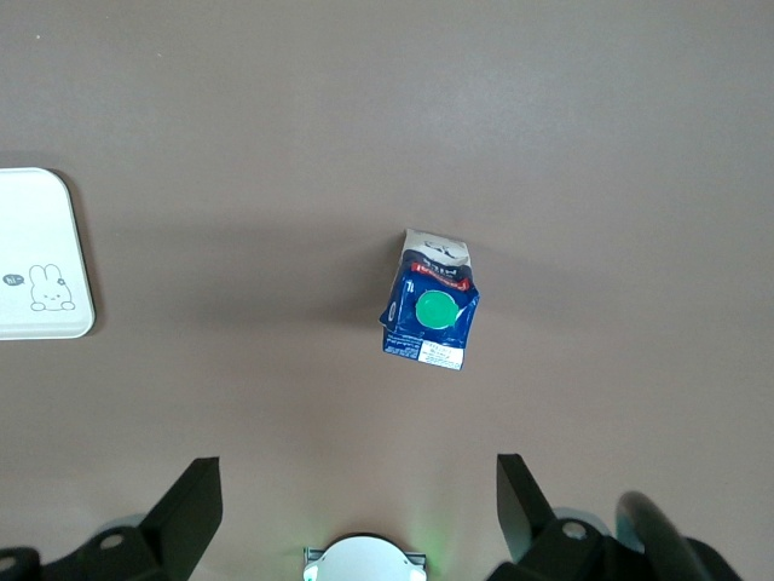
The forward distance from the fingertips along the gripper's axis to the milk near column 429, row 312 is 233 mm.
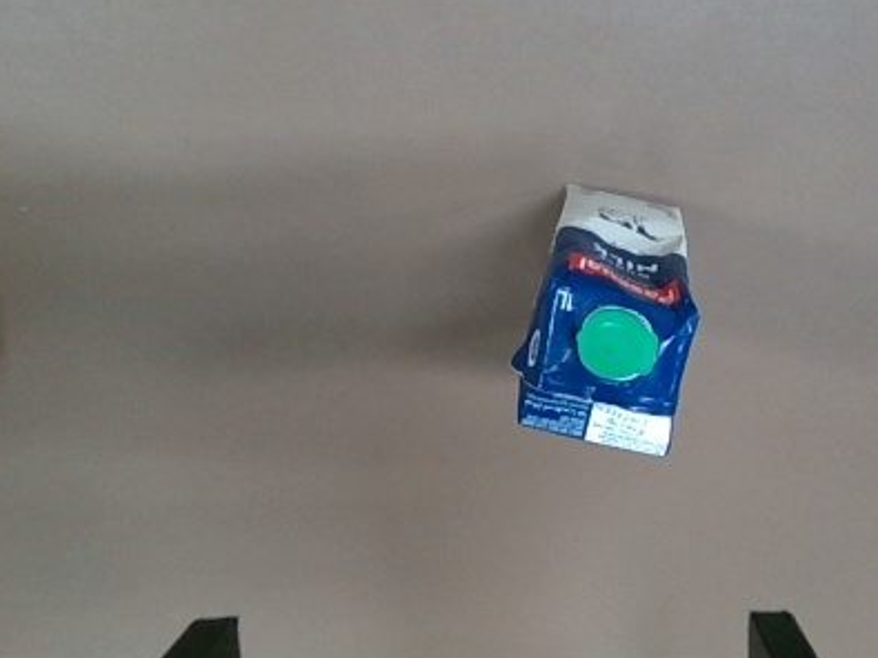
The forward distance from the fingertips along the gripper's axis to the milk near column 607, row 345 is 219 mm.
